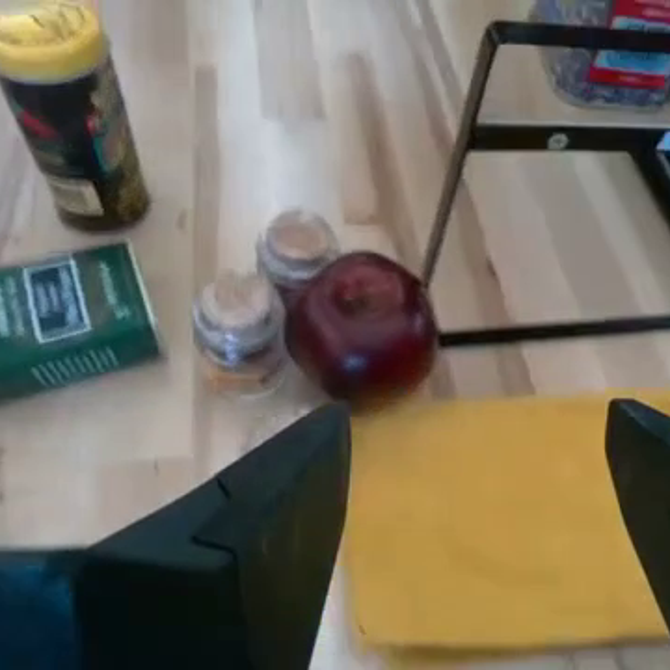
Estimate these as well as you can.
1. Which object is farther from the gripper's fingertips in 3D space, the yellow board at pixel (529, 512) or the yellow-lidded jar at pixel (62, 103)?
the yellow-lidded jar
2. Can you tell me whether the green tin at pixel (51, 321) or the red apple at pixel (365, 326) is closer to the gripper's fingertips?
the red apple
